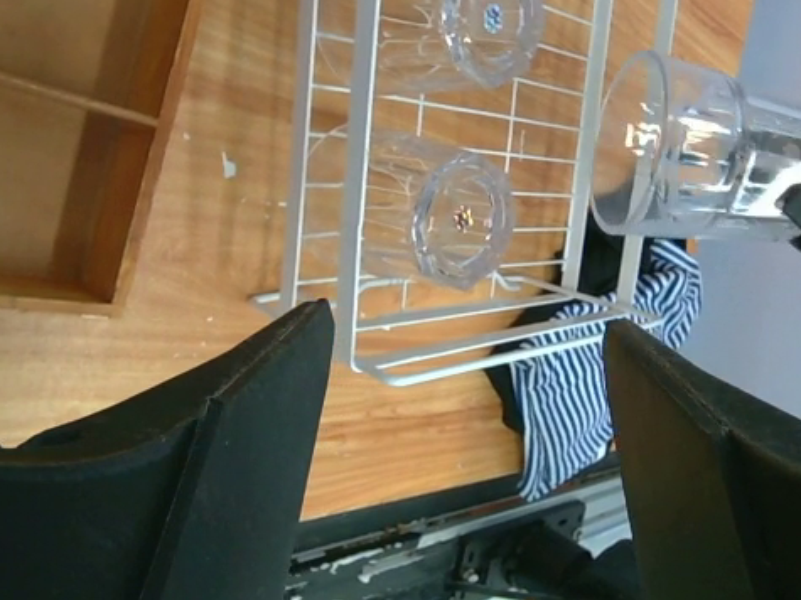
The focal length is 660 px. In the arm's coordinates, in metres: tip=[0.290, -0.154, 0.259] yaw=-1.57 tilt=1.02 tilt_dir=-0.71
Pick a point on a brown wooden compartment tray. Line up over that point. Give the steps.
Brown wooden compartment tray: at (56, 56)
Spot straight below the gripper: (135, 225)
Gap right in the picture ~ -0.016 m
Gap up in the picture ~ 0.073 m
Picture right, in the arm's axes = (cos(yaw), sin(yaw)) = (cos(-1.57), sin(-1.57)) = (0.001, -1.000)
Picture up, in the arm's axes = (-sin(yaw), cos(yaw)) = (1.000, 0.001)
Move = gap right * picture right + gap up * picture up = -0.016 * (0.001, -1.000) + 0.073 * (1.000, 0.001) = (0.073, 0.016) m
Target = tip + move = (0.290, -0.154) + (0.073, 0.016) = (0.363, -0.138) m
Length of the move = sqrt(0.073**2 + 0.016**2) = 0.075 m
Lined up already (within 0.02 m)? 0.075 >= 0.02, so no
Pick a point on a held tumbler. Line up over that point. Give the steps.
Held tumbler: at (712, 145)
Spot straight below the gripper: (135, 225)
Gap right in the picture ~ 0.158 m
Gap up in the picture ~ 0.040 m
Picture right, in the arm's axes = (cos(yaw), sin(yaw)) = (cos(-1.57), sin(-1.57)) = (0.001, -1.000)
Picture up, in the arm's axes = (-sin(yaw), cos(yaw)) = (1.000, 0.001)
Move = gap right * picture right + gap up * picture up = 0.158 * (0.001, -1.000) + 0.040 * (1.000, 0.001) = (0.040, -0.158) m
Target = tip + move = (0.290, -0.154) + (0.040, -0.158) = (0.330, -0.312) m
Length of the move = sqrt(0.040**2 + (-0.158)**2) = 0.163 m
Lined up already (within 0.02 m)? 0.163 >= 0.02, so no
